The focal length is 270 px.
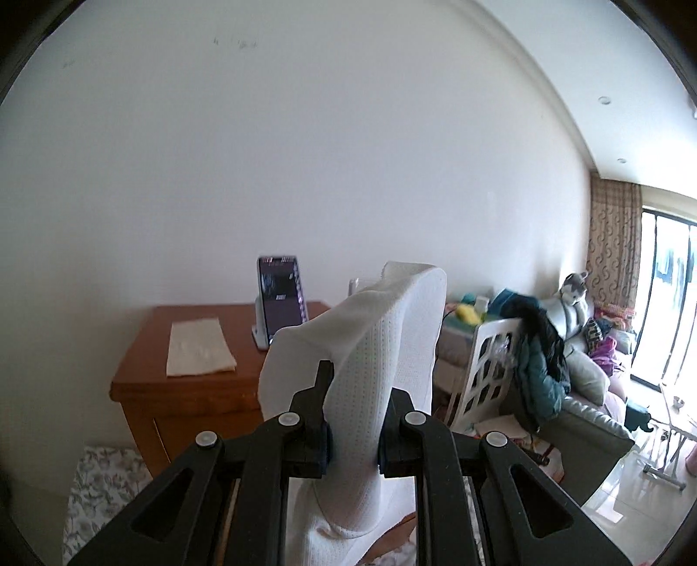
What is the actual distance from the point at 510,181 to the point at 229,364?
4.847 ft

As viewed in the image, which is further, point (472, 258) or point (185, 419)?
point (472, 258)

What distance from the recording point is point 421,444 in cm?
6.8

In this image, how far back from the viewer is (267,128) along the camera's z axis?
23.21 inches

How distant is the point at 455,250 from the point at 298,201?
0.653 meters

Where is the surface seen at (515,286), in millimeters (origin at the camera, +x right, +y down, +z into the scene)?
(960, -74, 1309)

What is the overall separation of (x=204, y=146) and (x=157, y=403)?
59.9 centimetres

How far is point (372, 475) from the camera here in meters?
0.073

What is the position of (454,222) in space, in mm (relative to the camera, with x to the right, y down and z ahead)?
(422, -304, 968)

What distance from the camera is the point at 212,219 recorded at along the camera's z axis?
0.586 m

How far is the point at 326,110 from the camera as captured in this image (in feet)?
2.124

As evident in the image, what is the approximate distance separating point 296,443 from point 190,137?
0.735m

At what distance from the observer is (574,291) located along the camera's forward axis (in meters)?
1.420

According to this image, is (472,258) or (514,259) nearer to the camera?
(472,258)

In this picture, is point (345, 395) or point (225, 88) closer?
point (345, 395)

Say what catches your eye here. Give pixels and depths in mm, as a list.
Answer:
- wooden dresser [192,392]: 283 mm
- folded cloth [198,353]: 346 mm
- stand [258,332]: 396 mm

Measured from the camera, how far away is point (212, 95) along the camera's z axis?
0.490m

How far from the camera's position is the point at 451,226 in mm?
962
